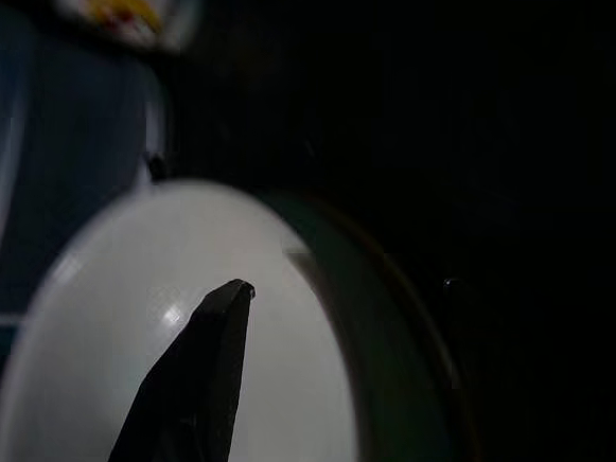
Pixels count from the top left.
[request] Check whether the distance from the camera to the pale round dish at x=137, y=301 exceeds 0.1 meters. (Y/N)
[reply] Y.
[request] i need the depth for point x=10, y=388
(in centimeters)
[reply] It's about 18.0 centimeters away.
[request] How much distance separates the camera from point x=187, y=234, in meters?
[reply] Roughly 0.153 meters from the viewpoint.
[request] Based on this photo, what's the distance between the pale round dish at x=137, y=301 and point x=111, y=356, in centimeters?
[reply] Around 2.9 centimeters.
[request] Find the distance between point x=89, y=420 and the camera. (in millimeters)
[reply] Around 177 millimeters.
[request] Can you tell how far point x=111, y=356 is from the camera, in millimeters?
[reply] Looks like 177 millimeters.
